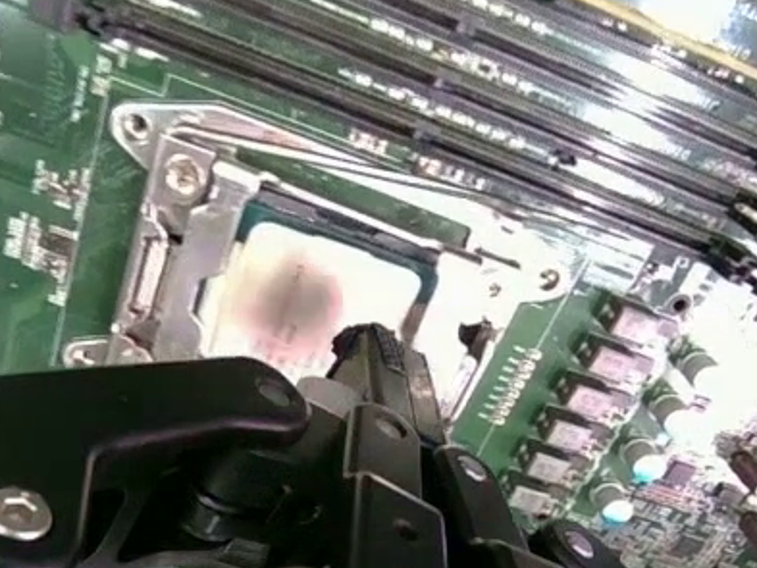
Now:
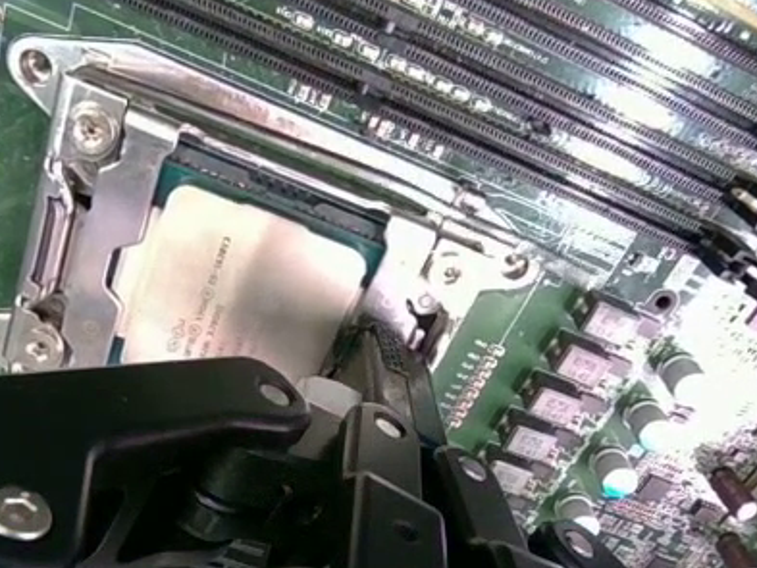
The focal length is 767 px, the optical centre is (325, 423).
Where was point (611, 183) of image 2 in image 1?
[630, 204]
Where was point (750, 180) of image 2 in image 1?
[750, 195]
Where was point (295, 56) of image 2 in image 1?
[357, 110]
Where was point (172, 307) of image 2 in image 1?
[251, 327]
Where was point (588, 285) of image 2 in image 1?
[612, 293]
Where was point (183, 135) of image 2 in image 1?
[262, 181]
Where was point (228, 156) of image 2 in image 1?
[299, 196]
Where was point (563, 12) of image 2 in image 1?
[582, 63]
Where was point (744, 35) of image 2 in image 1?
[739, 79]
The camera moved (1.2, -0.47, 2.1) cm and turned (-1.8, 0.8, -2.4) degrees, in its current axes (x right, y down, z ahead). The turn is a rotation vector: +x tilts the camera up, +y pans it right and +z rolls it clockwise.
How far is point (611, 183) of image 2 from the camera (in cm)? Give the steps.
In image 1: (630, 204)
Lens distortion: small
With the camera's turn undone = (630, 204) rotated by (1.8, -0.8, 2.4) degrees = (630, 192)
Shift in x = 630 − 611 = 19 px
Pixels from centre = 630 − 325 = 305 px
Depth = (focal length × move right − pixels from centre × move ahead) ÷ shift = (767 × 1.2 − 305 × 2.1) ÷ 19 = (920.4 − 640.5) ÷ 19 = 279.9 ÷ 19 = 14.7 cm
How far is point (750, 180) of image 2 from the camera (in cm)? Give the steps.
In image 1: (750, 195)
Lens distortion: small
With the camera's turn undone = (750, 195) rotated by (1.8, -0.8, 2.4) degrees = (750, 188)
Shift in y = 188 − 180 = 8 px, too small to triangulate
Estimated depth ≈ 13.8 cm
